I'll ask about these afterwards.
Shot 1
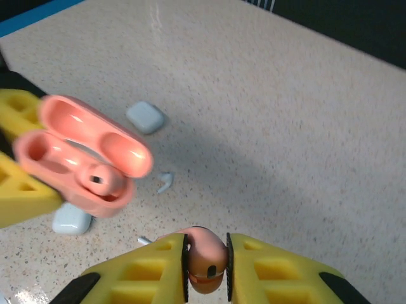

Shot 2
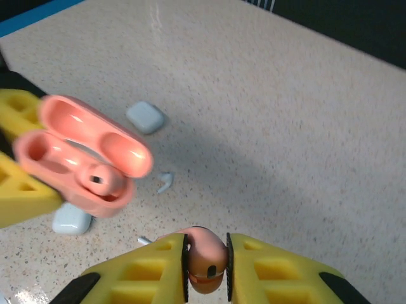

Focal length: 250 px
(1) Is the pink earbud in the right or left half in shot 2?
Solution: left
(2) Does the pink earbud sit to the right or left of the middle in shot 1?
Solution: left
